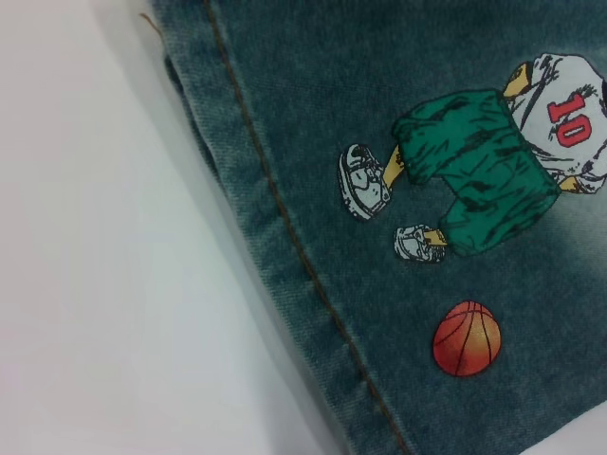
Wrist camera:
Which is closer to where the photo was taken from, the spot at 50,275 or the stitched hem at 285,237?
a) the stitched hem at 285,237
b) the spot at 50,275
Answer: b) the spot at 50,275
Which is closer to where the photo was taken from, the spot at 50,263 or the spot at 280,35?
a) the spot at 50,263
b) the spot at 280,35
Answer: a) the spot at 50,263
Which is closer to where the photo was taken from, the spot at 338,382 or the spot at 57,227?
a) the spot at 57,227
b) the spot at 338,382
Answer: a) the spot at 57,227
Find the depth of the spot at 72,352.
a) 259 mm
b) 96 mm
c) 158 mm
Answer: c) 158 mm
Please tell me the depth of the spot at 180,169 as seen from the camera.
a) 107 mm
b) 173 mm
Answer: b) 173 mm
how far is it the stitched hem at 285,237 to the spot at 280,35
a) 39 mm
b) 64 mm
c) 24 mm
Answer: b) 64 mm
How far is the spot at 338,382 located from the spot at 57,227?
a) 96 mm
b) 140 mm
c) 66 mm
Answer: a) 96 mm
